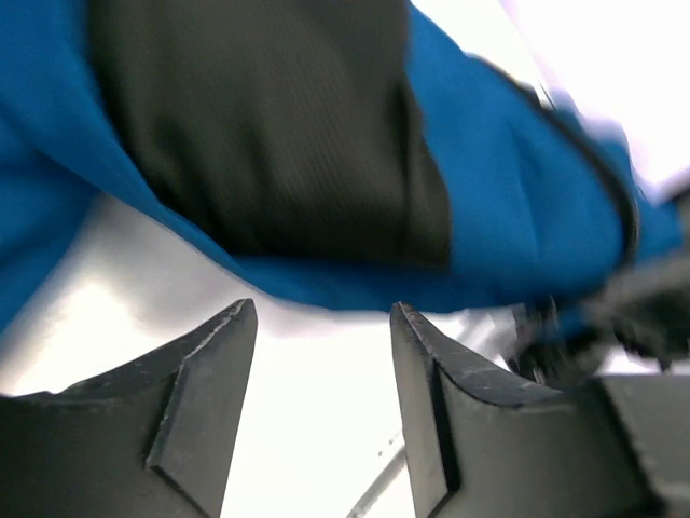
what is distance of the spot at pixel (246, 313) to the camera ~13.7 centimetres
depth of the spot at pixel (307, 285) ~19.5 centimetres
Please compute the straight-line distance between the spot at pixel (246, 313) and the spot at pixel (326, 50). ~11.9 centimetres
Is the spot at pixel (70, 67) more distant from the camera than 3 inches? Yes
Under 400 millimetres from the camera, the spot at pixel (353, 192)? Yes
